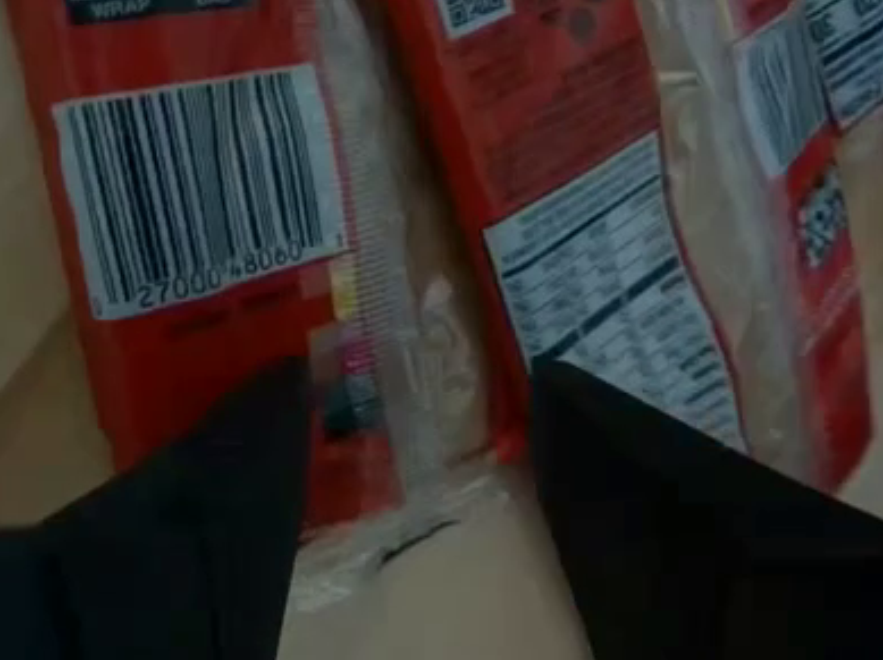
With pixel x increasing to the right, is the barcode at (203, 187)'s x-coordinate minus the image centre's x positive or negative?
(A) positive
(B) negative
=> B
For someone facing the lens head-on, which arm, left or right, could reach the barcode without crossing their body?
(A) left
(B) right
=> B
